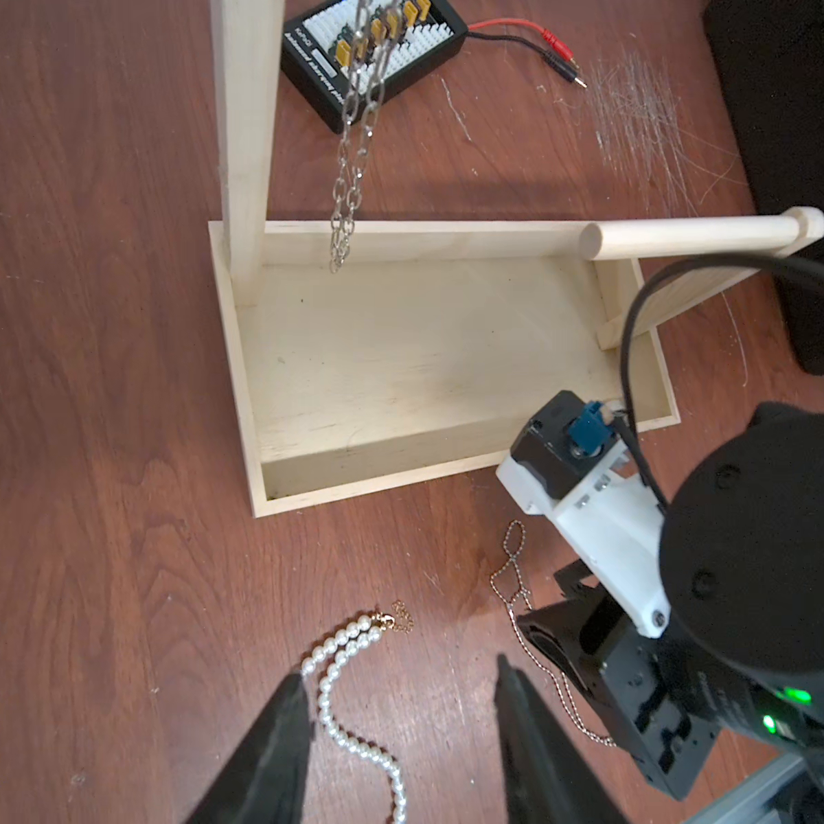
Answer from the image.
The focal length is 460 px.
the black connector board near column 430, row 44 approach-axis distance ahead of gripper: 368 millimeters
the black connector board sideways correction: right 16 millimeters
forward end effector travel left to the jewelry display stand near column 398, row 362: 230 millimeters
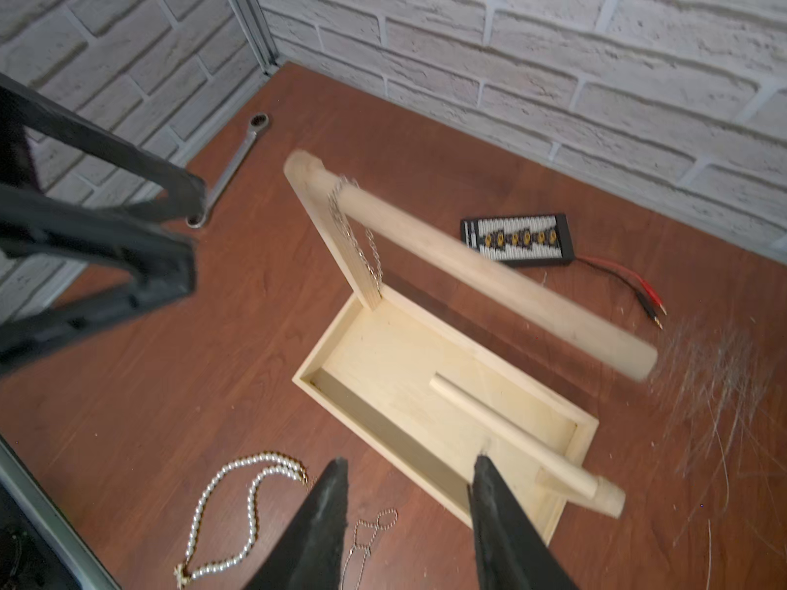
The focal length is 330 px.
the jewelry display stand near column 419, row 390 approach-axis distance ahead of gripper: 244 millimeters
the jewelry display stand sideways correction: right 8 millimeters
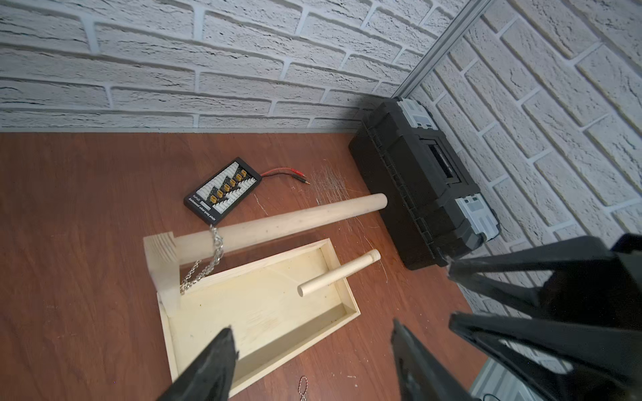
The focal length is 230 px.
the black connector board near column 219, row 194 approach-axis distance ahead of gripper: 326 millimeters
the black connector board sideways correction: left 181 millimeters
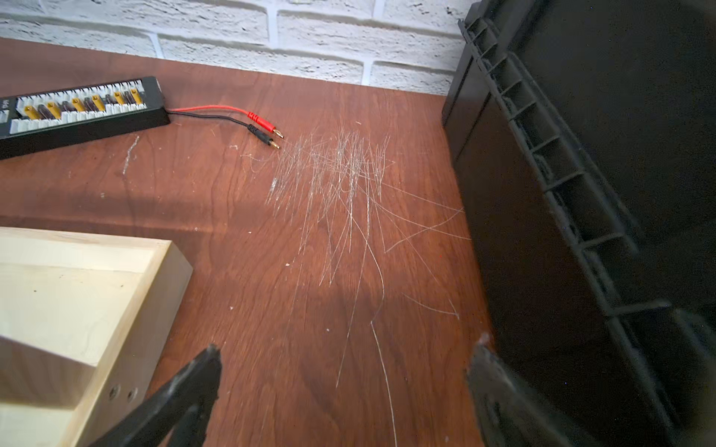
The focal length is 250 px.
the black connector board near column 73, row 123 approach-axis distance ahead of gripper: 181 millimeters
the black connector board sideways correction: left 255 millimeters
